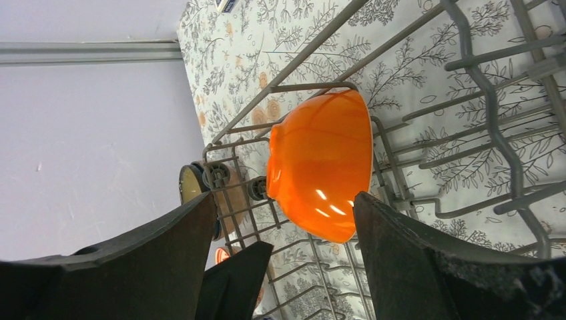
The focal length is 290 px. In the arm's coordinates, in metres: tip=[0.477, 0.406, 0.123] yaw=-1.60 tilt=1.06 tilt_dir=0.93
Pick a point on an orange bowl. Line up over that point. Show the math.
Orange bowl: at (321, 143)
Going straight down, the gripper lands at: (343, 179)
Error right in the picture ≈ -0.019 m
Error up in the picture ≈ 0.018 m
Picture right, in the arm's axes = (cos(yaw), sin(yaw)) = (cos(-1.60), sin(-1.60)) = (-0.029, -1.000)
Picture up, in the arm's axes = (-sin(yaw), cos(yaw)) = (1.000, -0.029)
Move = error right × picture right + error up × picture up = -0.019 × (-0.029, -1.000) + 0.018 × (1.000, -0.029) = (0.019, 0.018) m
New position = tip + move = (0.477, 0.406) + (0.019, 0.018) = (0.496, 0.424) m
Length of the move = √(0.019² + 0.018²) = 0.026 m
Lined up before moving (within 0.02 m)? 0.026 ≥ 0.02, so no
